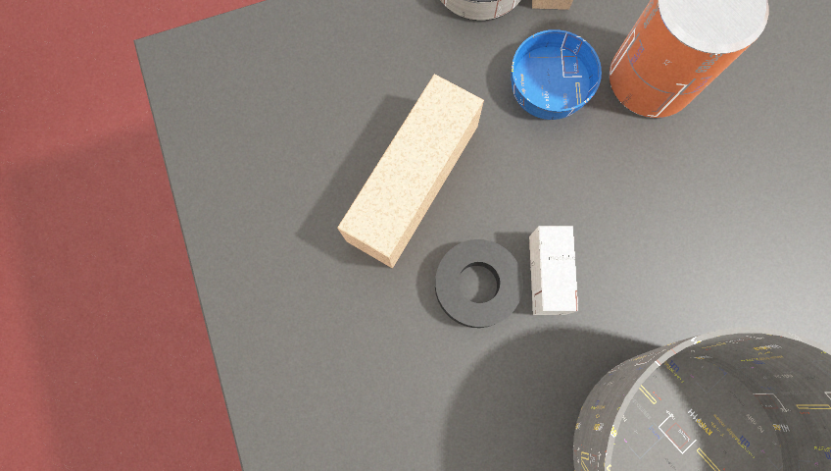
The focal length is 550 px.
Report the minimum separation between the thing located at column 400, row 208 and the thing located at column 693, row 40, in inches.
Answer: about 4.7 inches
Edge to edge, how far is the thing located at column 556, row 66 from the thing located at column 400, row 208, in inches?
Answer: about 1.5 inches
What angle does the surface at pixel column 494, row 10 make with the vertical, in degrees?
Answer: about 0°
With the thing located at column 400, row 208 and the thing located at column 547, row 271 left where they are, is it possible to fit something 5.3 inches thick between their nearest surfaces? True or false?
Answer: false
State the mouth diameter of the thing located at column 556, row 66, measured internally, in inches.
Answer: about 2.8 inches
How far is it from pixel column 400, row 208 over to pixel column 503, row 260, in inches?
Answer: about 3.6 inches
